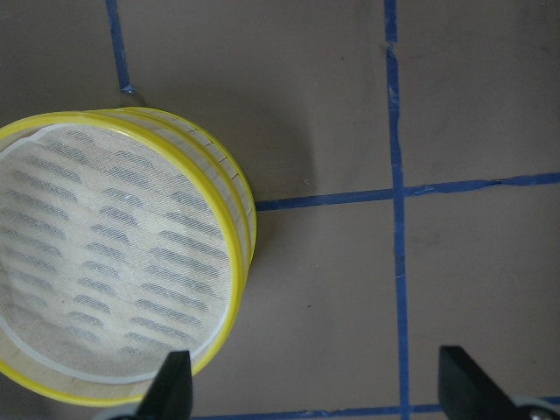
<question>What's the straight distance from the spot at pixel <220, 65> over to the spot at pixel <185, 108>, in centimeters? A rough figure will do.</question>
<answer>5 cm.</answer>
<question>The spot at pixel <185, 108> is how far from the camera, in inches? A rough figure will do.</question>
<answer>15 in.</answer>
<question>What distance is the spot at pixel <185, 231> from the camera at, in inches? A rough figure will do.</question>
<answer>12 in.</answer>
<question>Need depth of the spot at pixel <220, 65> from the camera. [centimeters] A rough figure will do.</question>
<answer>37 cm.</answer>
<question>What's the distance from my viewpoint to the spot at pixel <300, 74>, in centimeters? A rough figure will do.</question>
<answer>37 cm.</answer>
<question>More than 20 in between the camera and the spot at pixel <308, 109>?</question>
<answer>No.</answer>
